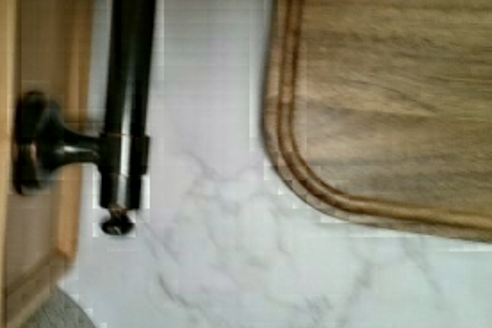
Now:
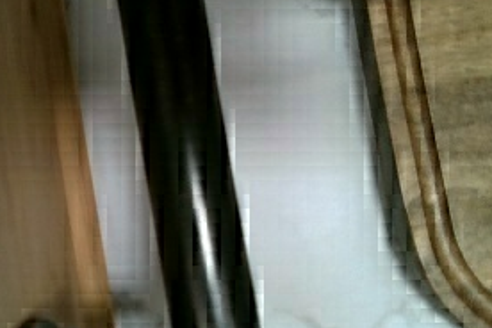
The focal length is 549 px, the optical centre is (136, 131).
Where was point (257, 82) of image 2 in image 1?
[205, 8]
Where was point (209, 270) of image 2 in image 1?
[126, 83]
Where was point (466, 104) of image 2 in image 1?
[320, 47]
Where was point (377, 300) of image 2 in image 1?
[242, 157]
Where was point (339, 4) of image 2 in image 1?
out of view
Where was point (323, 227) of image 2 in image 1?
[222, 107]
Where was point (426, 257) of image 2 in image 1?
[271, 132]
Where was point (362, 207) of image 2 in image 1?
[248, 100]
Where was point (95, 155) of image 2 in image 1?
[94, 33]
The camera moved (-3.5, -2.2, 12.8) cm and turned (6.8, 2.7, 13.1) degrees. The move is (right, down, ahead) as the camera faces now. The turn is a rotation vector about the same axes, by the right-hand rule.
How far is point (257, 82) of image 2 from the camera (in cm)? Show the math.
Match in image 1: (205, 8)
Lens distortion: small
Without the rotation = (205, 8) rotated by (-6.8, -2.7, -13.1) degrees = (156, 66)
Shift in x = 156 - 257 = -101 px
Pixels from centre = 156 - 136 = 20 px
Depth = (focal length * move right - pixels from centre * move ahead) / shift = (549 * (-3.5) - 20 * 12.8) / (-101) = (-1921.5 - 256) / (-101) = -2177.5 / (-101) = 21.6 cm
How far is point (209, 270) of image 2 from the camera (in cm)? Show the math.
Match in image 1: (126, 83)
Lens distortion: small
Without the rotation = (126, 83) rotated by (-6.8, -2.7, -13.1) degrees = (97, 154)
Shift in y = 154 - 270 = -116 px
Pixels from centre = 154 - 131 = 23 px
Depth = (focal length * move down - pixels from centre * move ahead) / shift = (549 * (-2.2) - 23 * 12.8) / (-116) = (-1207.8 - 294.4) / (-116) = -1502.2 / (-116) = 13.0 cm
